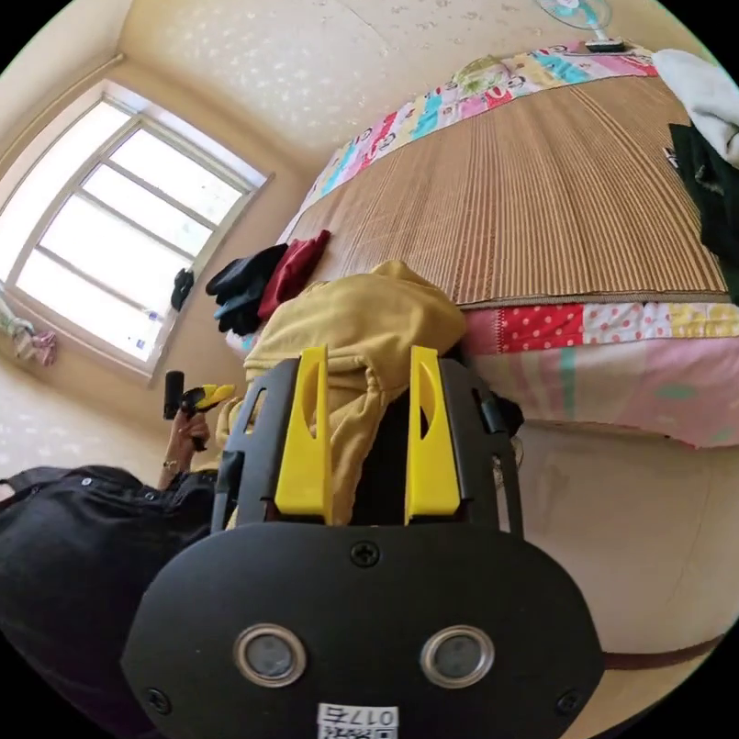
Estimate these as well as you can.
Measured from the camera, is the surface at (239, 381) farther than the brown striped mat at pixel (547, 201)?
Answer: Yes
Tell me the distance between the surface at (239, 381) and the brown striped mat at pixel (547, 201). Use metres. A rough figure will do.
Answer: ~2.24 metres
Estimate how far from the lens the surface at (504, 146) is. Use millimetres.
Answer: ~483 millimetres
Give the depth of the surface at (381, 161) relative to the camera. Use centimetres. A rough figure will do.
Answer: ~99 centimetres
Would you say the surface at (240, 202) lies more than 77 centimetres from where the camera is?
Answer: Yes
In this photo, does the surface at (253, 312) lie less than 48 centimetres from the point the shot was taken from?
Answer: No
